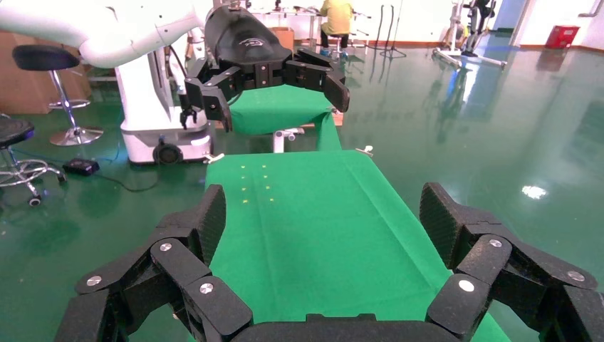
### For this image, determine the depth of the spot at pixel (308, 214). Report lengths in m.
0.836 m.

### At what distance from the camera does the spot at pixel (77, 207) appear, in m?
1.617 m.

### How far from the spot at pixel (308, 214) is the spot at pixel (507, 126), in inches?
103.6 in.

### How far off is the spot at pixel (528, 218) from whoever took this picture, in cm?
172.5 cm.

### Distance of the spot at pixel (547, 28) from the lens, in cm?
500.5 cm.

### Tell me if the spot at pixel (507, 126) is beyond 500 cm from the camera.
No.

